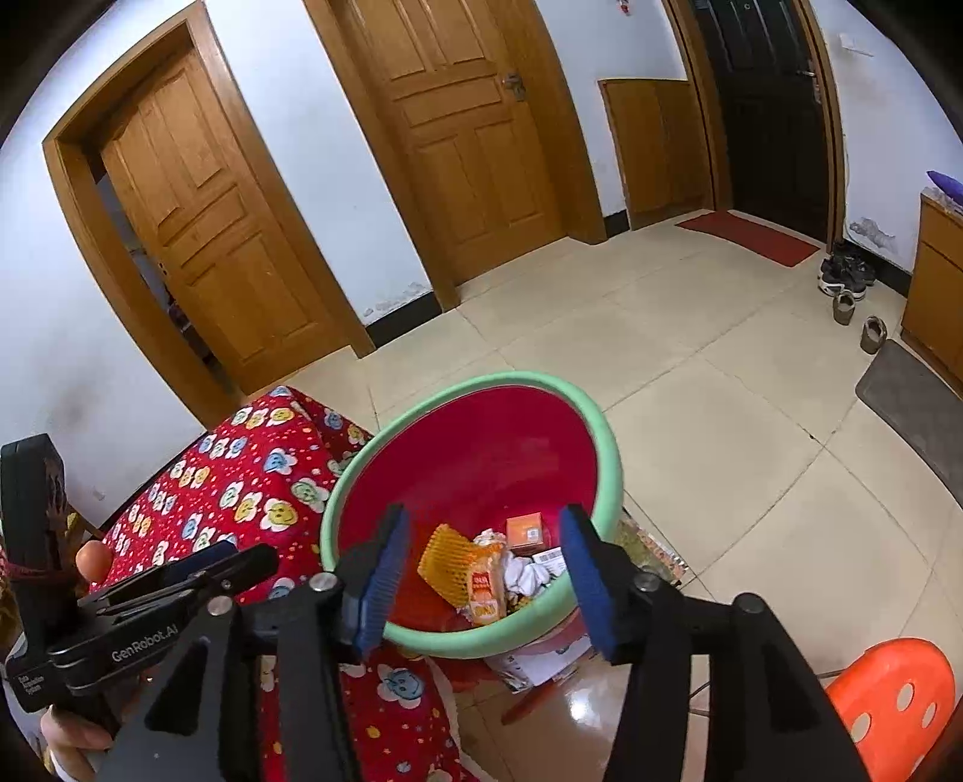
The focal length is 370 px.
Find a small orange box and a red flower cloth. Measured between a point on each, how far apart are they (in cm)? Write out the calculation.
Small orange box: at (525, 532), depth ≈ 43.6 cm
Red flower cloth: at (253, 488), depth ≈ 30.9 cm
Difference across the image ≈ 28.7 cm
Depth difference = 43.6 - 30.9 = 12.7 cm
Straight-line distance = sqrt(difference across the image^2 + depth difference^2) = sqrt(28.7^2 + 12.7^2) = 31.4 cm
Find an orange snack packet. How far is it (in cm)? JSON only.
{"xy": [484, 580], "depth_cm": 38.9}
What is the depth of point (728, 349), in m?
0.960
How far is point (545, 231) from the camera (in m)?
1.849
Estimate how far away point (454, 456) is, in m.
0.393
